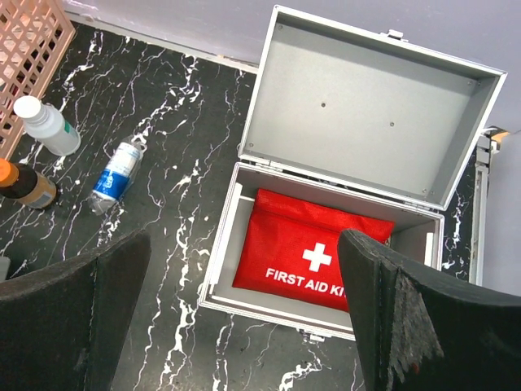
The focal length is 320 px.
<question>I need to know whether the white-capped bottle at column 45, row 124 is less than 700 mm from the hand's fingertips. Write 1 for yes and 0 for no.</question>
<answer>1</answer>
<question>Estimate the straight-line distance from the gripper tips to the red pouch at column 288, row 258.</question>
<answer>About 277 mm.</answer>
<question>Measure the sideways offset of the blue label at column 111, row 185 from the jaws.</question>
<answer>190 mm to the left to line up with the blue label at column 111, row 185.</answer>
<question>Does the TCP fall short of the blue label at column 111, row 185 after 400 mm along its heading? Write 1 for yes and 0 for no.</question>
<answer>0</answer>
